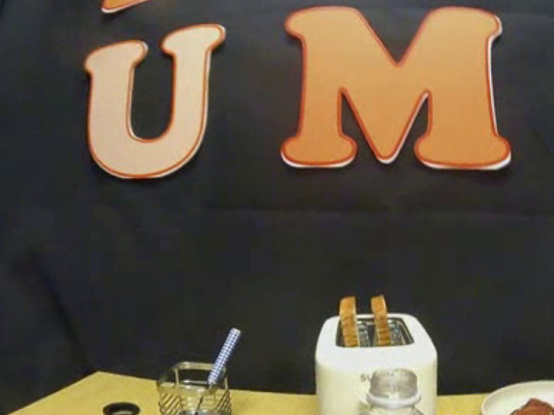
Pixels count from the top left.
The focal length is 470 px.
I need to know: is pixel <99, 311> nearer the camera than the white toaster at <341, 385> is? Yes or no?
no
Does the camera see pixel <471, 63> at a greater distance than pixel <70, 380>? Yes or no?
no
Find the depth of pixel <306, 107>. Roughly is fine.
I'd estimate 69 cm.
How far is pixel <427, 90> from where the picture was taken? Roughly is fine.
Roughly 65 cm from the viewpoint.
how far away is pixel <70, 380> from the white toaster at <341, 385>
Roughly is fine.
They're about 62 cm apart.
